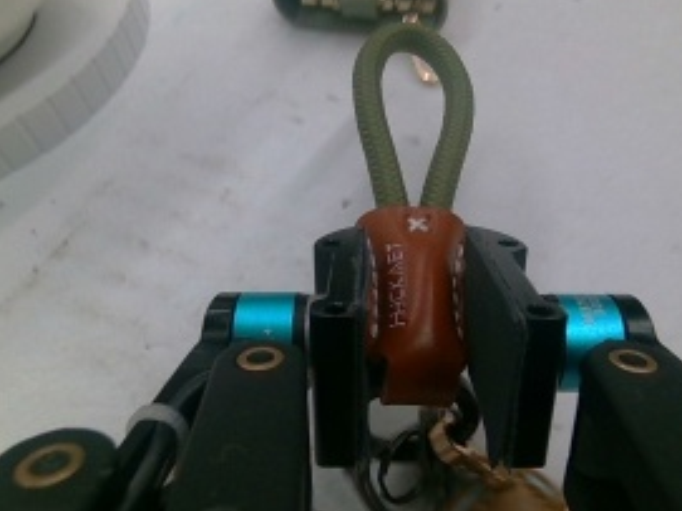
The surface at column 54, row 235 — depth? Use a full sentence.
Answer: The estimated depth of the surface at column 54, row 235 from the camera is 157mm.
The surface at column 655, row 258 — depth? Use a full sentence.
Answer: The estimated depth of the surface at column 655, row 258 from the camera is 144mm.
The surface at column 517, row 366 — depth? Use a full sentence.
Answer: The estimated depth of the surface at column 517, row 366 from the camera is 75mm.
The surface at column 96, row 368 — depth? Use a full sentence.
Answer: The estimated depth of the surface at column 96, row 368 from the camera is 134mm.
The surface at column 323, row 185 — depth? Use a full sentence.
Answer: The estimated depth of the surface at column 323, row 185 from the camera is 163mm.
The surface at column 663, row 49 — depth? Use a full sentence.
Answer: The estimated depth of the surface at column 663, row 49 from the camera is 193mm.
